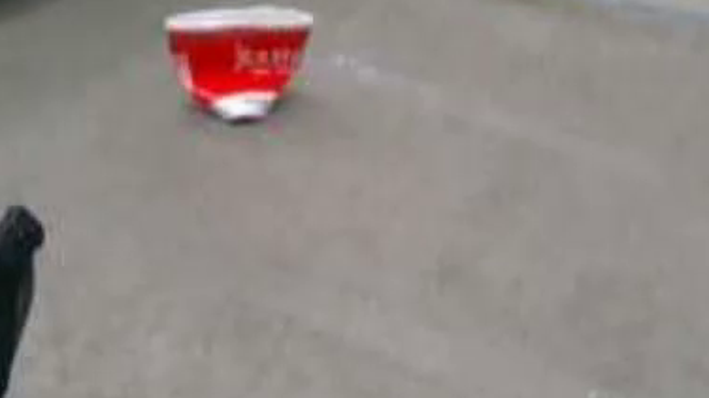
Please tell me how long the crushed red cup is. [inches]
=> roughly 5.5 inches
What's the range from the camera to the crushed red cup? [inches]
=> roughly 39.0 inches
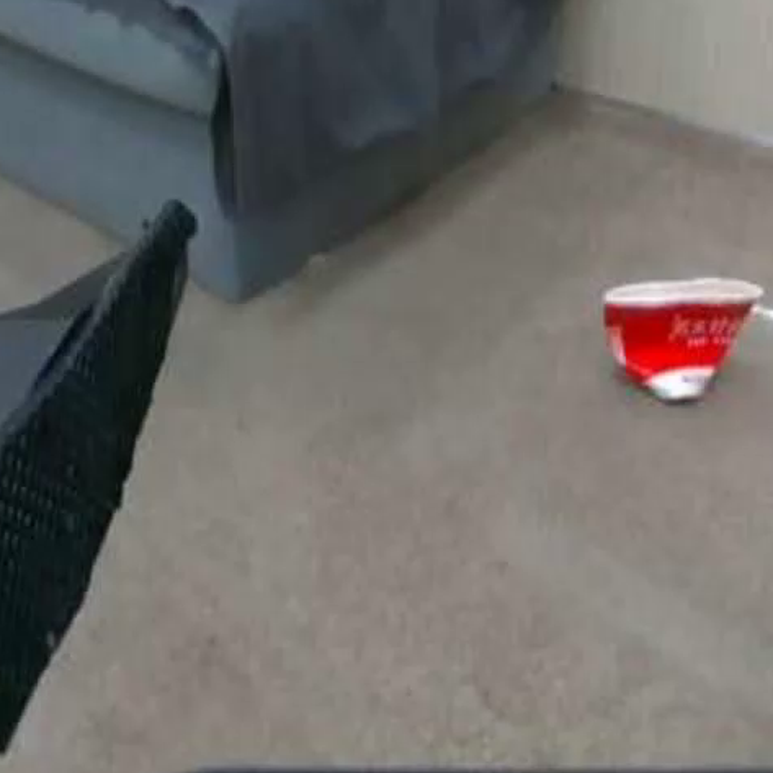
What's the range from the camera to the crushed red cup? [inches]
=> roughly 30.6 inches
